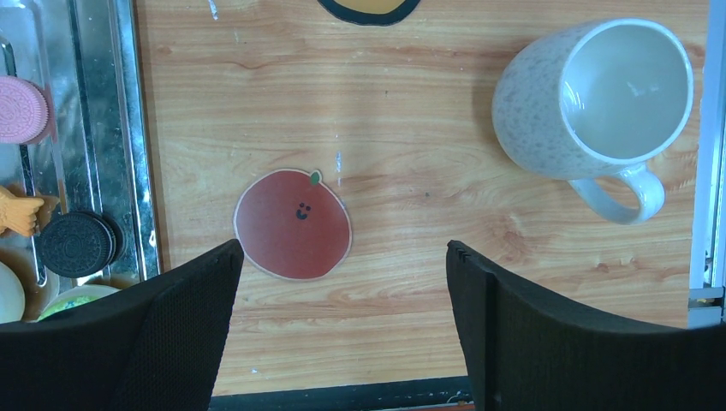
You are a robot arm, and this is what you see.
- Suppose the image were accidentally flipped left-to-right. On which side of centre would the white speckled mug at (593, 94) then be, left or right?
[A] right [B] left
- B
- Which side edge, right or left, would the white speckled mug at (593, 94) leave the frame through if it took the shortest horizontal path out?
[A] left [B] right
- B
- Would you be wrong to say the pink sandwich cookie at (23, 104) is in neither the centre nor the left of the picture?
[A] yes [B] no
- A
